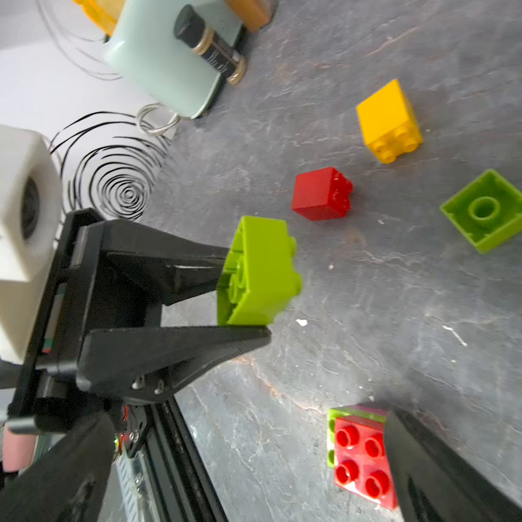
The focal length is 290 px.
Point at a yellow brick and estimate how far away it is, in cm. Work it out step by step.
Position in the image: (391, 133)
Endpoints: (372, 95), (403, 153)
Apparent span = sqrt((403 - 372)**2 + (153 - 95)**2) = 66 px
Real span ~ 4.9 cm
Depth = focal length * real span / apparent span = 290 * 4.9 / 66 = 21.5 cm
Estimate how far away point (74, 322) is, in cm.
12.4
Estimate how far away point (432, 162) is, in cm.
21.6
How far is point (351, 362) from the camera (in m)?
0.226
